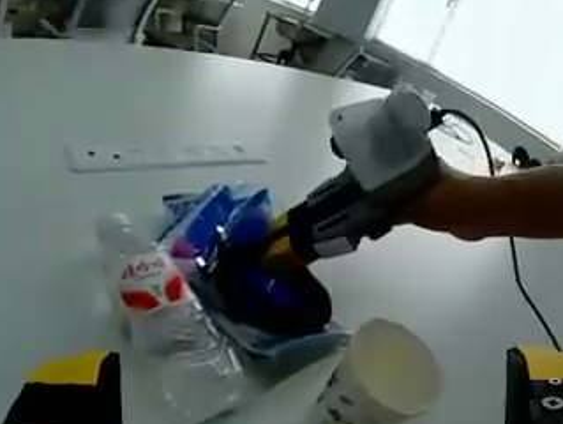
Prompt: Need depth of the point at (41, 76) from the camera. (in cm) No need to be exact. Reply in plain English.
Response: The camera is separated from the point at (41, 76) by 55 cm.

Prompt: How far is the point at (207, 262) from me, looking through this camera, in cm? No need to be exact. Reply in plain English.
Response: In this image, the depth of the point at (207, 262) is roughly 29 cm.

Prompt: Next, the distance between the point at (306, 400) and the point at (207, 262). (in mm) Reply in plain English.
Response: A string stretched from the point at (306, 400) to the point at (207, 262) would measure 132 mm.

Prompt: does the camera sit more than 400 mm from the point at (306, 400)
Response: no

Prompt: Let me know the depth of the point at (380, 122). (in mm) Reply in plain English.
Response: The camera is separated from the point at (380, 122) by 254 mm.

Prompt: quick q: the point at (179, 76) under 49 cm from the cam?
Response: no

